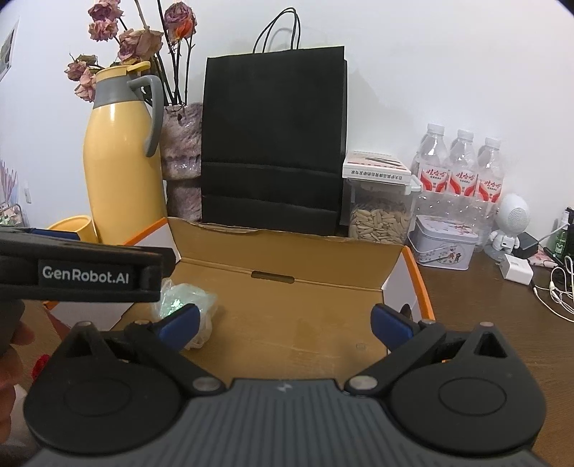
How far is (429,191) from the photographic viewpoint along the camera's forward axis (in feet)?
1.398

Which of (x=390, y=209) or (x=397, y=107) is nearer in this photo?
(x=390, y=209)

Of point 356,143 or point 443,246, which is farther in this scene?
point 356,143

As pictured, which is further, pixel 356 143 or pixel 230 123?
pixel 356 143

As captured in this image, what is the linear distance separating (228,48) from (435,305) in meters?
0.611

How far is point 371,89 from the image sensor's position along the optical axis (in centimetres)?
42.9

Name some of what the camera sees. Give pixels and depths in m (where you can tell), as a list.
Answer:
- flowery tin (445,244): 0.374 m
- plastic bag (186,299)

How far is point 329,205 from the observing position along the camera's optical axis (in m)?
0.426

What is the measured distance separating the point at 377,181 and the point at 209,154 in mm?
295

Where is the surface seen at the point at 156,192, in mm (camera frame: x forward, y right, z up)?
(403, -214, 80)

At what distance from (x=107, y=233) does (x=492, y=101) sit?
2.444ft

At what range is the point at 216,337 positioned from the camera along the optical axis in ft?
0.849

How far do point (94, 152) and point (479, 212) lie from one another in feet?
2.211

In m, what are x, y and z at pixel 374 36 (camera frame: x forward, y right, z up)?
(0.380, 0.167, 0.385)

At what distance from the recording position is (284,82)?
37.1 cm

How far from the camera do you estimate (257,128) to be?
1.361 ft

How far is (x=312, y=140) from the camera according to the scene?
1.289 feet

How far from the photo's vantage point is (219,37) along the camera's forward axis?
0.449 meters
